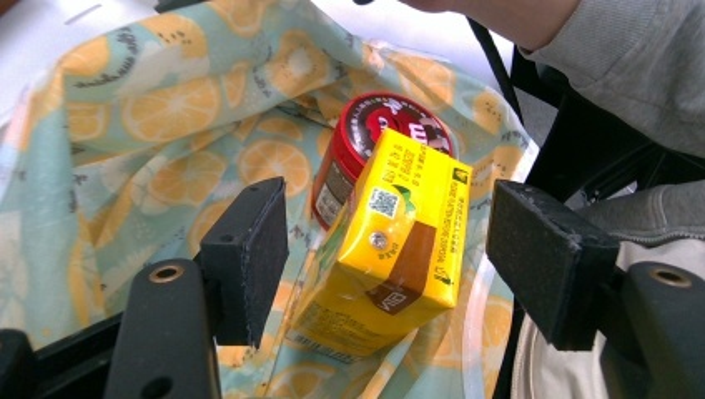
**Question:** Which object lies further away from the lens, point (230, 183) or point (419, 24)?
**Answer:** point (419, 24)

**Question:** 31 millimetres — is point (579, 338) closer than that to the camera?
**Answer:** no

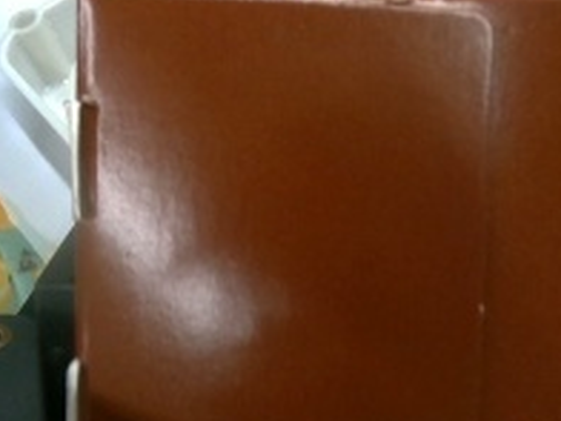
**Question:** Which object lies further away from the lens, point (32, 264) or the brown carton at (339, 267)?
**Answer:** point (32, 264)

**Question:** 44 millimetres — is point (181, 158) closer than that to the camera?
**Answer:** no

